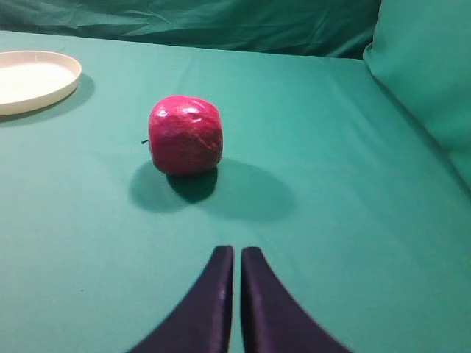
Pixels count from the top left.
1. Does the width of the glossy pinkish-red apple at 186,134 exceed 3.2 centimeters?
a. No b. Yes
b. Yes
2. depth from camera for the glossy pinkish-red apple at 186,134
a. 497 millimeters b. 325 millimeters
b. 325 millimeters
